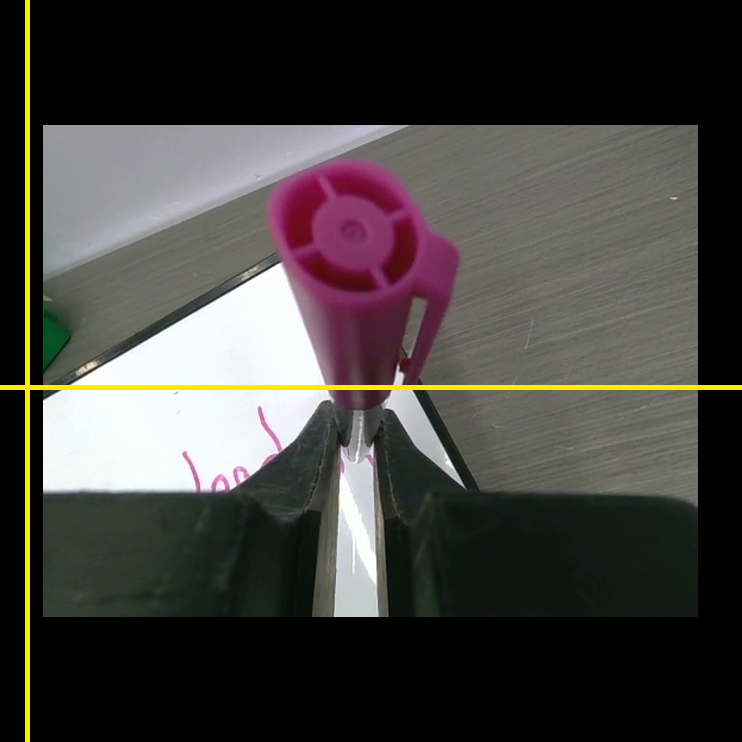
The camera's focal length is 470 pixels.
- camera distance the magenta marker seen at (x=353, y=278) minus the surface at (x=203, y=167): -52.6 cm.
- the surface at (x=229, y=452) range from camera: 23.6 cm.
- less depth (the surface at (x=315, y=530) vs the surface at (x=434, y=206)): The surface at (x=315, y=530).
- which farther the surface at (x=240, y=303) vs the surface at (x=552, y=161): The surface at (x=552, y=161).
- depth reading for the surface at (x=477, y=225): 43.2 cm.
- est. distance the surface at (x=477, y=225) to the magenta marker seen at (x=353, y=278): 40.6 cm.
